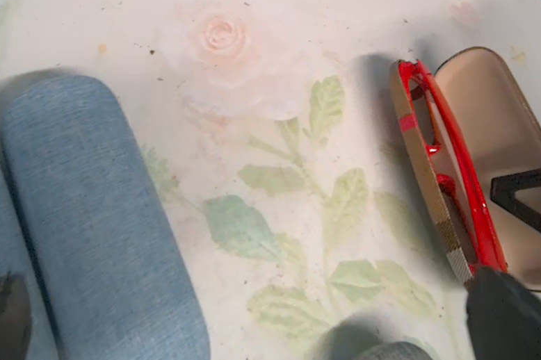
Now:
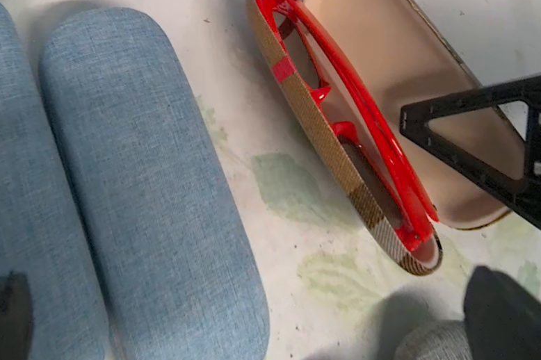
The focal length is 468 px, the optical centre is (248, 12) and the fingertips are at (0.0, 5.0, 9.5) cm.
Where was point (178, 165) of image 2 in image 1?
[121, 212]
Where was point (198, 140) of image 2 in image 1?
[141, 188]
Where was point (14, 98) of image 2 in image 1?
out of view
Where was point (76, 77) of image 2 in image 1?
[29, 141]
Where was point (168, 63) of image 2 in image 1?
[115, 121]
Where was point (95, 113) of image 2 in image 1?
[46, 171]
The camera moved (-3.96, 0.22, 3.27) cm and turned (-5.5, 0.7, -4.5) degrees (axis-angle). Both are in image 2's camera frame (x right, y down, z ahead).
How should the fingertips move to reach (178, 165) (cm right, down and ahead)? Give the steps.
In image 1: (121, 212)
Lens distortion: small
Corrected for the turn = (121, 212) rotated by (5.5, -0.7, 4.5) degrees = (106, 151)
Parallax in x = 106 − 178 = -72 px
Pixels from centre = 106 − 248 = -142 px
Depth = (focal length × move right − pixels from centre × move ahead) / parallax = (468 × (-3.96) − (-142) × 3.27) / (-72) = (-1853.28 − (-464.34)) / (-72) = -1388.94 / (-72) = 19.3 cm
Right of the camera ≈ -2.9 cm
Down from the camera ≈ 5.9 cm
From the fingertips = (right, down, depth) − fingertips = (-2.9, 5.9, 19.3) − (0.0, 5.0, 9.5) = (-2.9, 0.9, 9.8) cm
Between the fingers? no
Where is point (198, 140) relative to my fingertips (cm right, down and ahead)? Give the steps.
In image 1: (141, 188)
Lens distortion: small
Corrected for the turn = (141, 188) rotated by (5.5, -0.7, 4.5) degrees = (127, 130)
Parallax in x = 127 − 198 = -71 px
Pixels from centre = 127 − 248 = -121 px
Depth = (focal length × move right − pixels from centre × move ahead) / parallax = (468 × (-3.96) − (-121) × 3.27) / (-71) = (-1853.28 − (-395.67)) / (-71) = -1457.61 / (-71) = 20.5 cm
Right of the camera ≈ -2.2 cm
Down from the camera ≈ 5.2 cm
From the fingertips = (right, down, depth) − fingertips = (-2.2, 5.2, 20.5) − (0.0, 5.0, 9.5) = (-2.2, 0.2, 11.0) cm
Between the fingers? no
